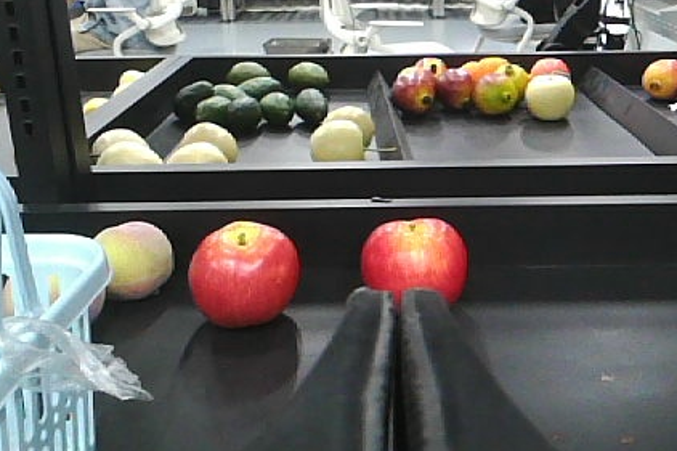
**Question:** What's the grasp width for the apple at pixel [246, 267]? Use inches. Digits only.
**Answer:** 3.8

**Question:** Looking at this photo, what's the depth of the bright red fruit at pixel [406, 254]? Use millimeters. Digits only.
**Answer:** 696

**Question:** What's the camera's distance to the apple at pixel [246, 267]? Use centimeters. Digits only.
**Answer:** 68.2

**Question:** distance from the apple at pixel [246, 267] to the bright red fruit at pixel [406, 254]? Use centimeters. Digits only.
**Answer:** 13.9

